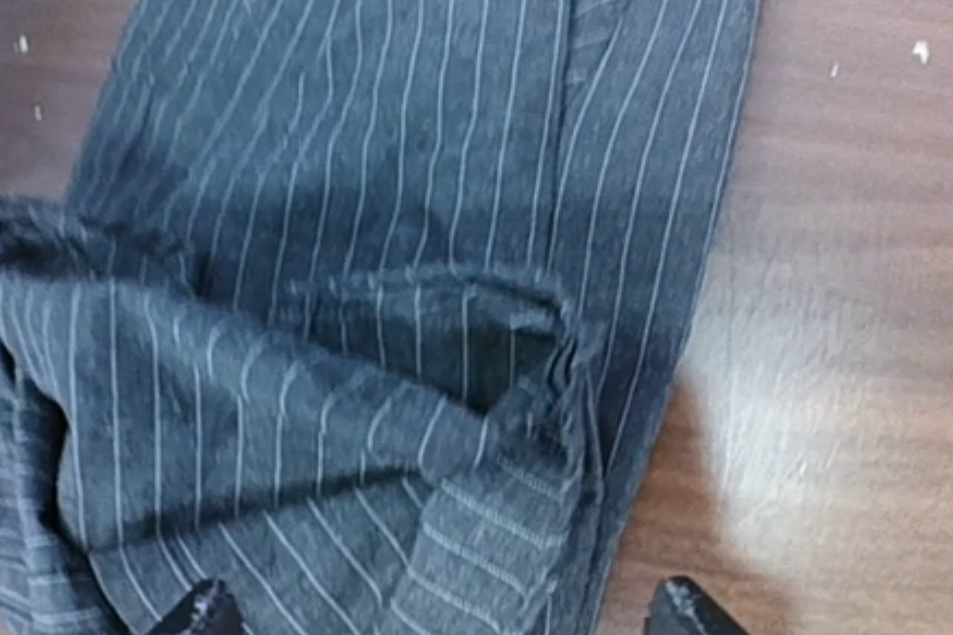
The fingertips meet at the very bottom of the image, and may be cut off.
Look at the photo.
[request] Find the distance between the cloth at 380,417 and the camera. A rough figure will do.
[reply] 15 cm
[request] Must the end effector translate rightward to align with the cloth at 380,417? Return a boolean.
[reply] false
